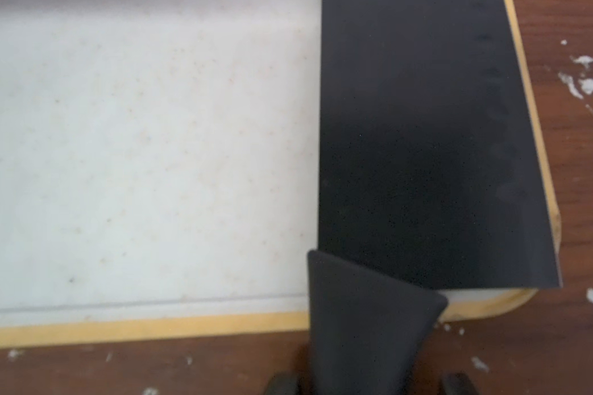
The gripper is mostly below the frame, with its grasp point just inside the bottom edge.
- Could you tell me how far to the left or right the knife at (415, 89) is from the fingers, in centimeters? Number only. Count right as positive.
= 2.0
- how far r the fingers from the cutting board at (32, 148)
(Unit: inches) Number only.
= 4.6
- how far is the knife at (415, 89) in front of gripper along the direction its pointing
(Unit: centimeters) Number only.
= 6.1
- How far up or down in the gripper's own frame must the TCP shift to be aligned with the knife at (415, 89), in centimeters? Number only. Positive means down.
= -5.2
